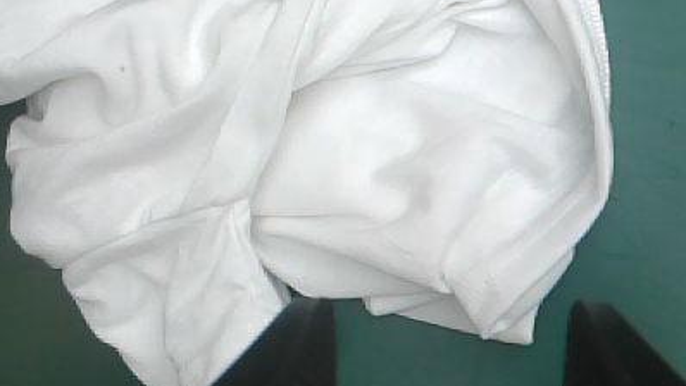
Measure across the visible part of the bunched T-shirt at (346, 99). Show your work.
Physical size ≈ 24.7 cm
Endpoints: (18, 117), (608, 85)
Size in pixels = √((608 − 18)² + (117 − 85)²) = 591 px
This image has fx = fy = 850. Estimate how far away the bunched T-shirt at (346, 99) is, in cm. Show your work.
Distance = focal length × physical size / size in pixels = 850 × 24.7 / 591 = 35.5 cm
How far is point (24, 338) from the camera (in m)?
0.35
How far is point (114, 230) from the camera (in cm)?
34.6
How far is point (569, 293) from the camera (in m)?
0.33
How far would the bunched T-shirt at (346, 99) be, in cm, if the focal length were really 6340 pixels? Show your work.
Distance = focal length × physical size / size in pixels = 6340 × 24.7 / 591 = 265.0 cm
